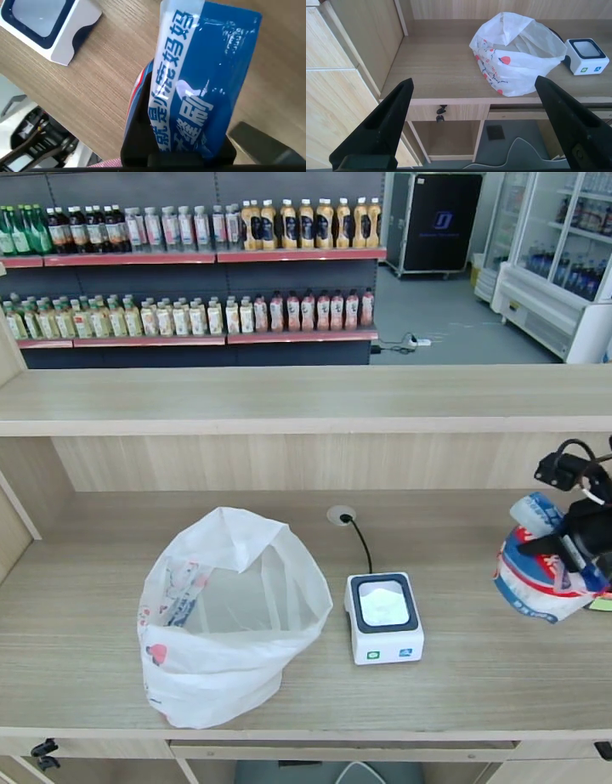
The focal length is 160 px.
Question: Point x=95, y=148 is it farther from camera than point x=269, y=146? Write 1 for yes and 0 for no.
Answer: 1

Question: which is nearer, point x=132, y=72 or point x=65, y=33
Answer: point x=65, y=33

Question: Please compute the straight-line distance between point x=297, y=157 and point x=65, y=33. In centimeters, please. Leave out the unit.
Answer: 31.0

Question: Point x=297, y=157 — depth, in centimeters? Leave out the unit.
Answer: 15.6

Question: What distance separates point x=259, y=112 from the camera, in centimeters? Leave out the unit.
Answer: 25.1

